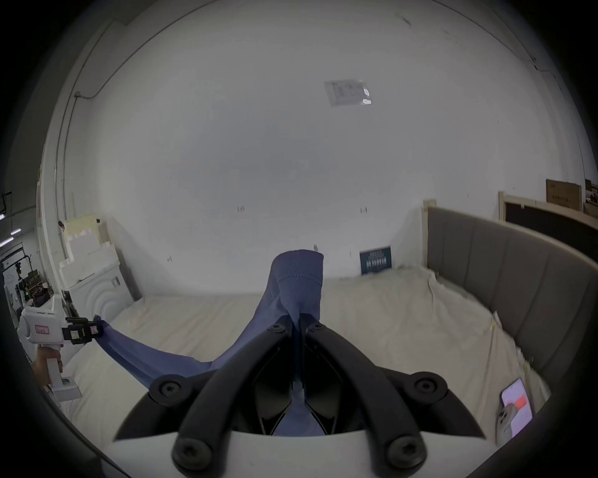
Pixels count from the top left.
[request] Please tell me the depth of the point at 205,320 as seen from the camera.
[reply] Around 27.9 inches.
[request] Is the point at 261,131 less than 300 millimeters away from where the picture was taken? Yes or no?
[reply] No
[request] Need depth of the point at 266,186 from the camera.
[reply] Close to 33.1 inches.
